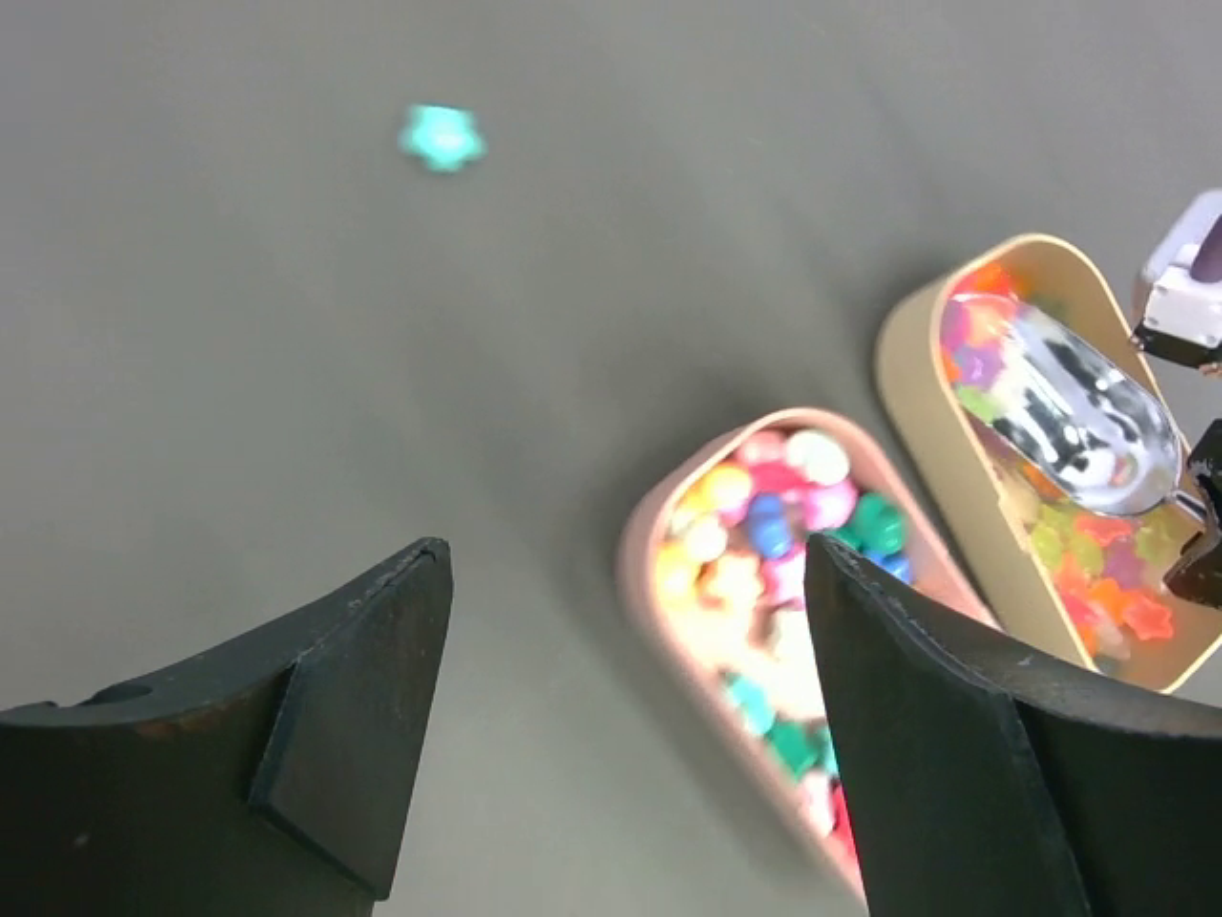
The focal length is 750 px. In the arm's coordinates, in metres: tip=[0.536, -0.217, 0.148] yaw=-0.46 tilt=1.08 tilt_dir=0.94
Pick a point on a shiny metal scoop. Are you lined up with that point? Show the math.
Shiny metal scoop: pixel (1066, 411)
Where the gripper would land if it went straight down: (526, 574)
Offset right in the picture ≈ 0.212 m
Offset up in the picture ≈ 0.065 m
Picture right, in the arm's axes = (cos(yaw), sin(yaw)) = (cos(-0.46), sin(-0.46)) = (0.896, -0.444)
Picture up, in the arm's axes = (-sin(yaw), cos(yaw)) = (0.444, 0.896)
Move = offset right · picture right + offset up · picture up = 0.212 · (0.896, -0.444) + 0.065 · (0.444, 0.896) = (0.219, -0.036) m
Goal = tip + move = (0.536, -0.217) + (0.219, -0.036) = (0.755, -0.253) m
Distance to move = √(0.219² + (-0.036)²) = 0.222 m
Lined up (within 0.02 m)? 0.222 ≥ 0.02, so no
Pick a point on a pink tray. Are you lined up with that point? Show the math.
Pink tray: pixel (787, 688)
Where the gripper would land if it went straight down: (526, 574)
Offset right in the picture ≈ 0.101 m
Offset up in the picture ≈ -0.042 m
Picture right, in the arm's axes = (cos(yaw), sin(yaw)) = (cos(-0.46), sin(-0.46)) = (0.896, -0.444)
Picture up, in the arm's axes = (-sin(yaw), cos(yaw)) = (0.444, 0.896)
Move = offset right · picture right + offset up · picture up = 0.101 · (0.896, -0.444) + (-0.042) · (0.444, 0.896) = (0.072, -0.082) m
Goal = tip + move = (0.536, -0.217) + (0.072, -0.082) = (0.608, -0.299) m
Distance to move = √(0.072² + (-0.082)²) = 0.109 m
Lined up (within 0.02 m)? 0.109 ≥ 0.02, so no
